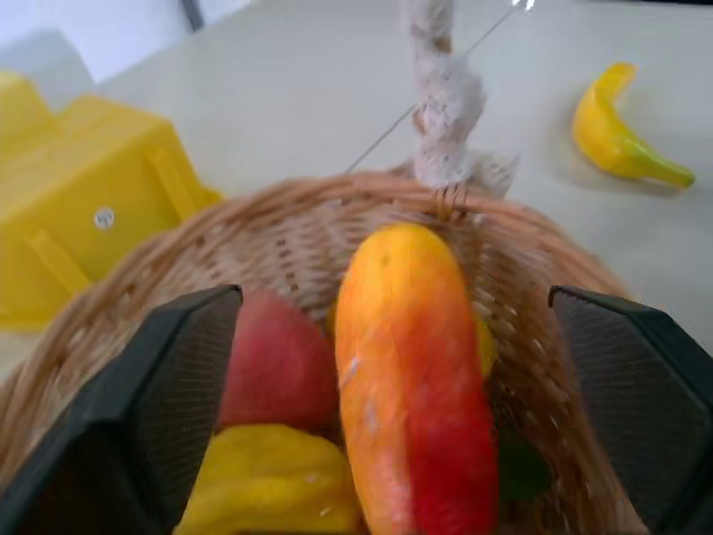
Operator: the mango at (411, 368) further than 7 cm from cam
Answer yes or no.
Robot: Yes.
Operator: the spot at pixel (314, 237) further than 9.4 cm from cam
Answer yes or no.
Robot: Yes.
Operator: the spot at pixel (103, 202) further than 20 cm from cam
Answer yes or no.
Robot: Yes.
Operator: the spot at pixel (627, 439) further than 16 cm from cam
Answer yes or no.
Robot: No.
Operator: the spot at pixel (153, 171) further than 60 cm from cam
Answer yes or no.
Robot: No.
